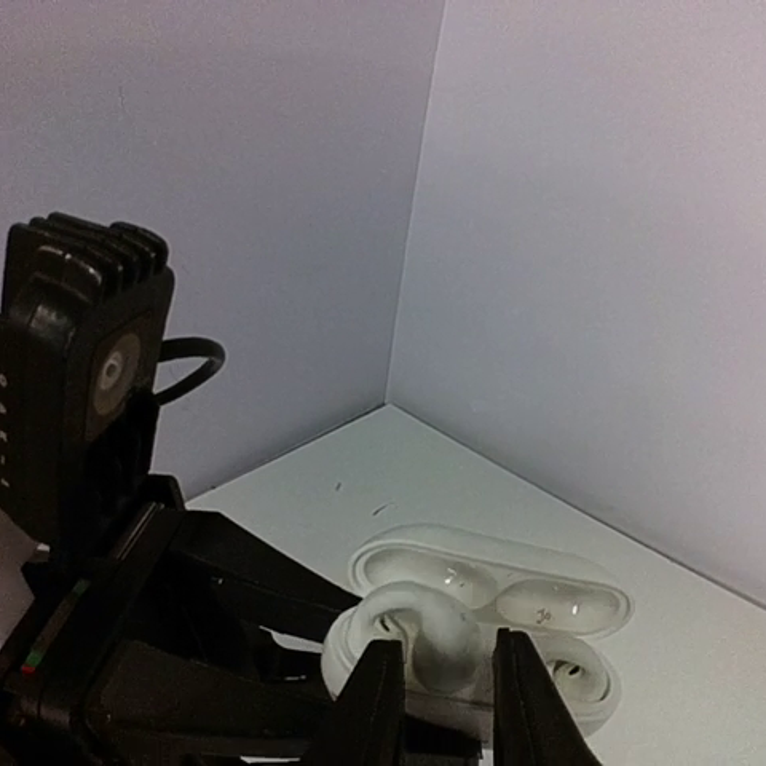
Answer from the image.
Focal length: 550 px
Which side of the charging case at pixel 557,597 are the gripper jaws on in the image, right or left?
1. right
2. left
2
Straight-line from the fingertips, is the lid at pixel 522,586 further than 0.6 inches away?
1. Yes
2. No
1
